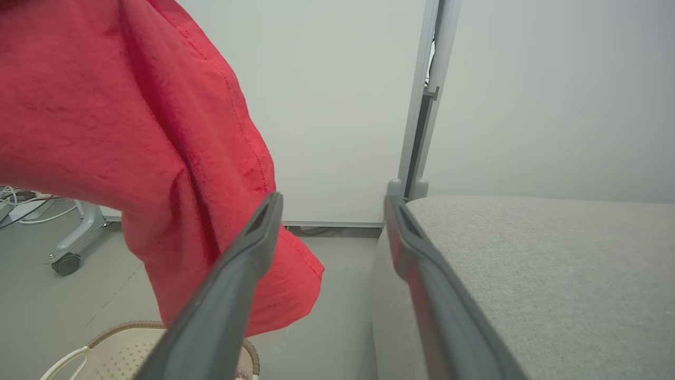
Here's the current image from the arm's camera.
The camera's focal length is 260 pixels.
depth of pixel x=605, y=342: 206 mm
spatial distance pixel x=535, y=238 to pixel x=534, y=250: 28 mm
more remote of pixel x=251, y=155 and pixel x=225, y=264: pixel x=251, y=155
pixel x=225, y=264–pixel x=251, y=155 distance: 135 mm
